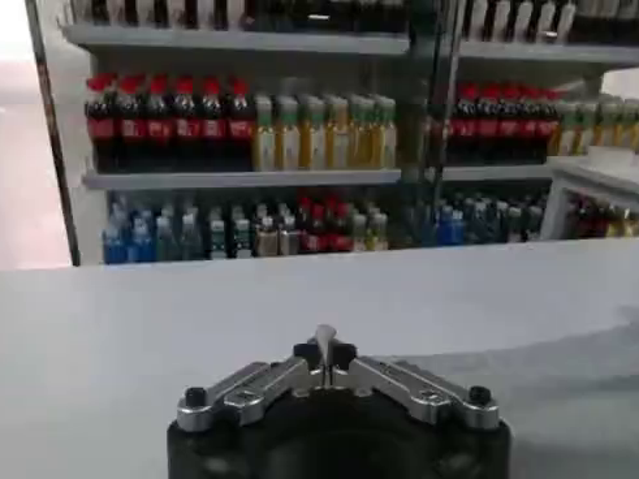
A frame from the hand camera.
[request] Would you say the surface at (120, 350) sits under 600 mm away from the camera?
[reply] yes
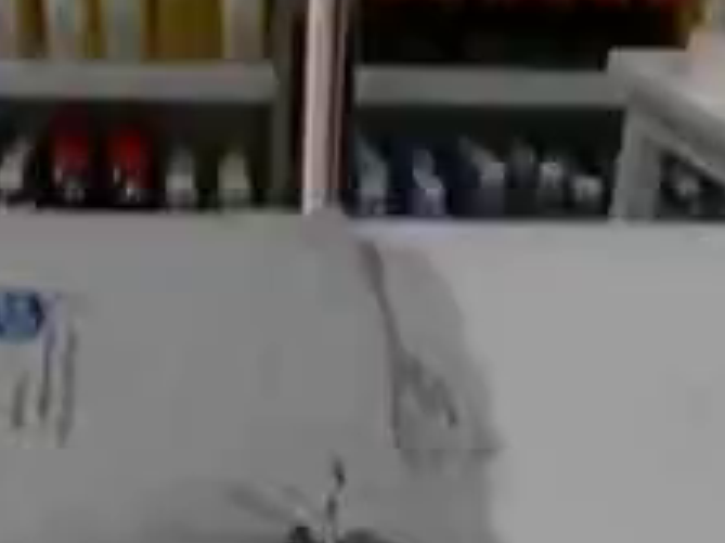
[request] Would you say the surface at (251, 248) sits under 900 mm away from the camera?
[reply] yes
